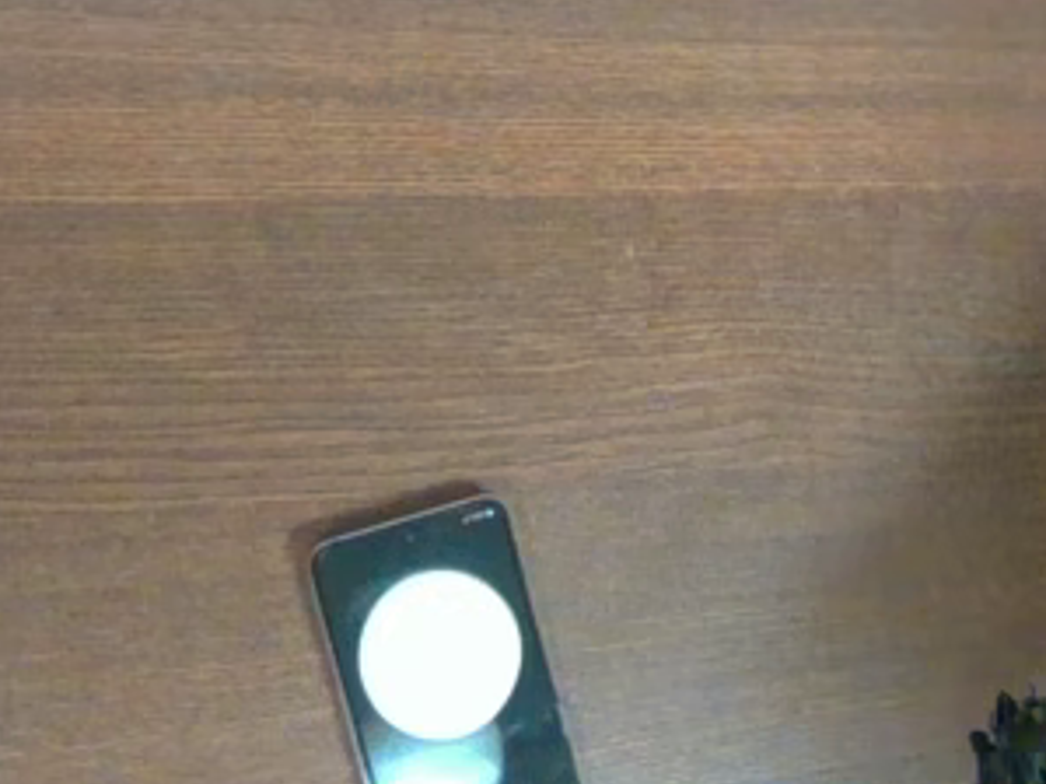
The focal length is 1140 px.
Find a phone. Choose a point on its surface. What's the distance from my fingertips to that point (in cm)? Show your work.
Where the fingertips would meet: pixel (470, 751), depth ≈ 9.5 cm
Phone: pixel (421, 579), depth ≈ 39.1 cm
Ahead = object depth − fingertip depth = 39.1 − 9.5 = 29.6 cm
Right of the fingertips ≈ -2.0 cm
Down from the fingertips ≈ 4.5 cm
Straight-line distance = √(ahead² + right² + down²) = √(29.6² + (-2.0)² + 4.5²) = 30.0 cm
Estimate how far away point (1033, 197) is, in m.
0.478
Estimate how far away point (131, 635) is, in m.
0.370
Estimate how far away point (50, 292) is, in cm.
37.7
